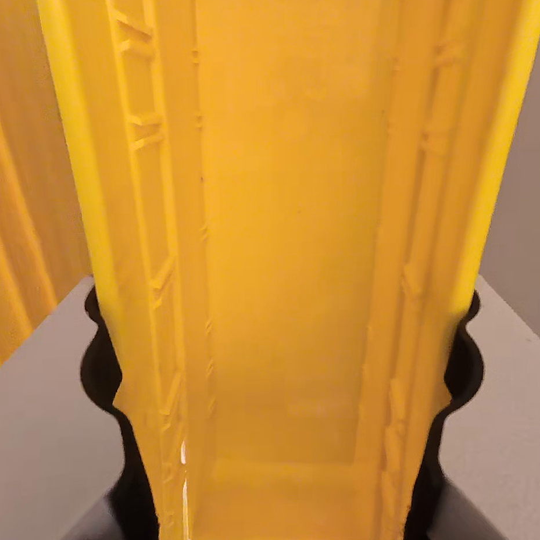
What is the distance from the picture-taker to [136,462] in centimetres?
7.3

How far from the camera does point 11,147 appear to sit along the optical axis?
0.762 ft

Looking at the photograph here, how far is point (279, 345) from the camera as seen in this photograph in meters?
0.235

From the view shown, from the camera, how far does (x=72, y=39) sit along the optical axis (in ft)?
0.340

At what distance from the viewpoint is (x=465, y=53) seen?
0.118 metres

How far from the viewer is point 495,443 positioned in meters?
0.072

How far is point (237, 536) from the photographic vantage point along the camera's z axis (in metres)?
0.217

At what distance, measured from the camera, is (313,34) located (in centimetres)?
18.5
